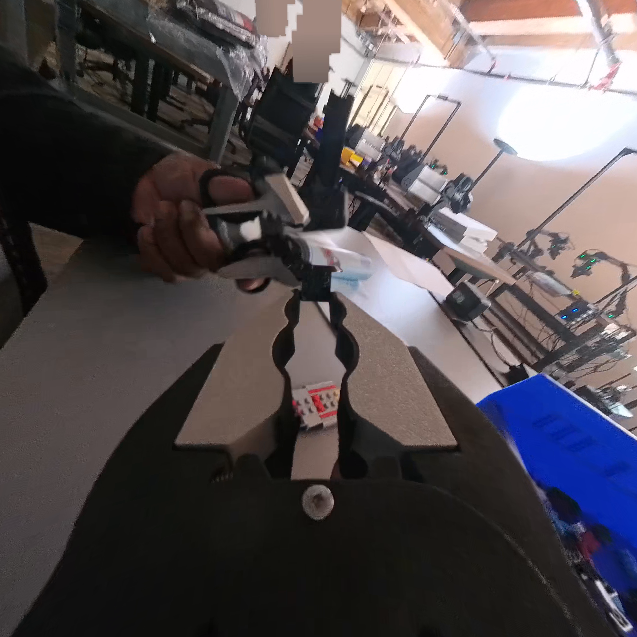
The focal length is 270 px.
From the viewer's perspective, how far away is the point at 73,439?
0.459 feet

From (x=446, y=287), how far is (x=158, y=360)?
72.6 centimetres

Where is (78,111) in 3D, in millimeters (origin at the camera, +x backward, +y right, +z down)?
(-244, -220, -189)

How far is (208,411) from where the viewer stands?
0.07 m

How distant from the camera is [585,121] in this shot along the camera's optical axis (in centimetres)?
325.1

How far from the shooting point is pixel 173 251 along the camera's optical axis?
213 mm

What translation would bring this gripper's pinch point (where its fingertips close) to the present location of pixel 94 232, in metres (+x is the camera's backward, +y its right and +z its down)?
(-0.106, -0.216, -0.069)

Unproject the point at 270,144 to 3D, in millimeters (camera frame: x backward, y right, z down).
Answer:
(-2614, -466, -1699)

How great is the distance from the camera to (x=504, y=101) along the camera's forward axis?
160.86 inches

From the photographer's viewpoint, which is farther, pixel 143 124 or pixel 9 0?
pixel 143 124

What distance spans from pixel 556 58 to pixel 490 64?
44.95 inches

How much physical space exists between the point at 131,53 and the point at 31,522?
3143 mm

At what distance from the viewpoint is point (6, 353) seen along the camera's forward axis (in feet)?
0.50

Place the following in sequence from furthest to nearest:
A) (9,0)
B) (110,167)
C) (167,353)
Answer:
(9,0)
(110,167)
(167,353)

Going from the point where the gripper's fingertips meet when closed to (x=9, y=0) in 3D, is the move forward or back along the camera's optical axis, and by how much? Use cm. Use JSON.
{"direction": "forward", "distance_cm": 91.4}

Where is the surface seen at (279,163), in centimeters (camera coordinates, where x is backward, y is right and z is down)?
(-277.7, -40.2, -161.5)

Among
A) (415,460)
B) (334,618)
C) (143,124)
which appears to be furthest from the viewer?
(143,124)

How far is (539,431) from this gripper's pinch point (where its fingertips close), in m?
0.31

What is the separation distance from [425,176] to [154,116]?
3038mm

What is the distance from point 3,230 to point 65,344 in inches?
4.46

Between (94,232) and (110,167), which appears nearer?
(110,167)

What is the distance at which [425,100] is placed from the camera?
4318mm

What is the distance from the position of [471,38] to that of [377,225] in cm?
356.4

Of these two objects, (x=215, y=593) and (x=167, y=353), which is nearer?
(x=215, y=593)

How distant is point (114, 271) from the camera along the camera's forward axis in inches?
8.96

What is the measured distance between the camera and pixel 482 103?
436.0 cm

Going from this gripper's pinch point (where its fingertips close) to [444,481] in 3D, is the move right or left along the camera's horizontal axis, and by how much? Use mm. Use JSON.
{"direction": "right", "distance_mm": 29}
